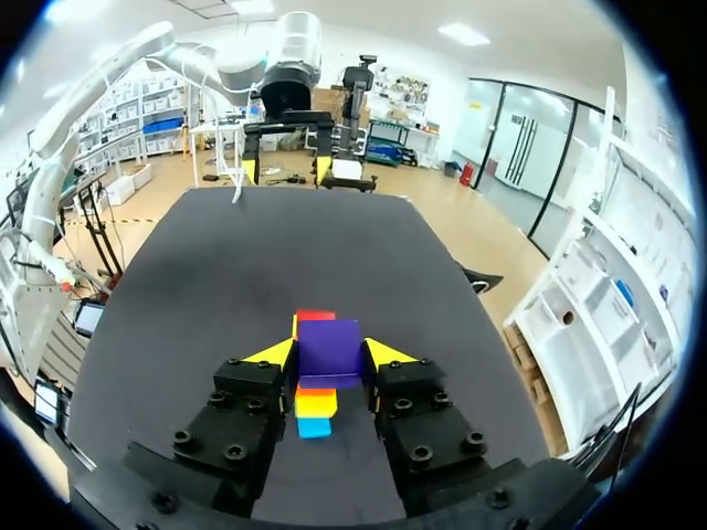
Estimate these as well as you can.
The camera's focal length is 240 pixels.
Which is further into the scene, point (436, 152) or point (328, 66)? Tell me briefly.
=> Point (436, 152) is farther.
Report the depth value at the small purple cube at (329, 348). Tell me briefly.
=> Its depth is about 0.10 meters.
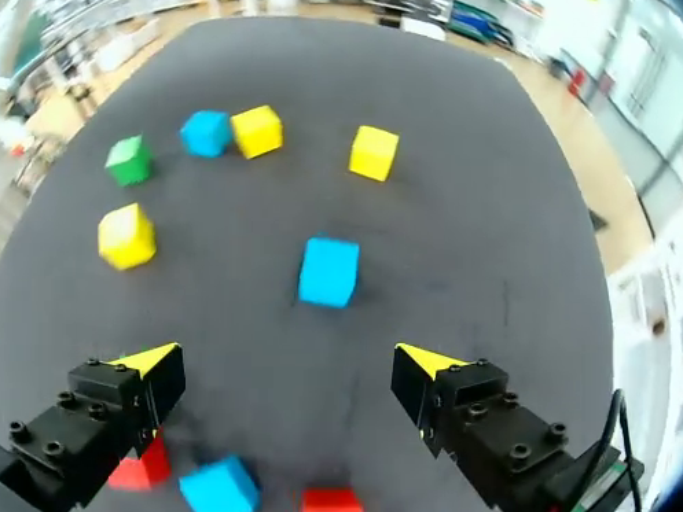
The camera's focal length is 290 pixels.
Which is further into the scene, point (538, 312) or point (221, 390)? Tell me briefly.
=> Point (538, 312) is farther.
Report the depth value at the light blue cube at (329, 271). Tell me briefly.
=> Its depth is about 0.16 meters.
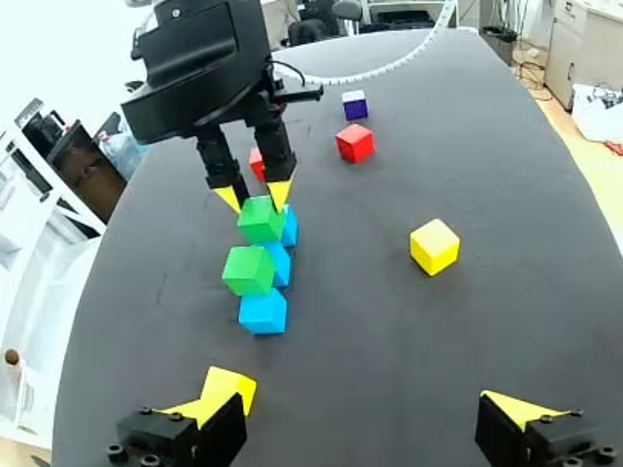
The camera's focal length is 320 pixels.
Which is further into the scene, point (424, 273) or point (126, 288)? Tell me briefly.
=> Point (126, 288) is farther.
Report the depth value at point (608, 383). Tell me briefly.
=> Its depth is about 0.15 meters.
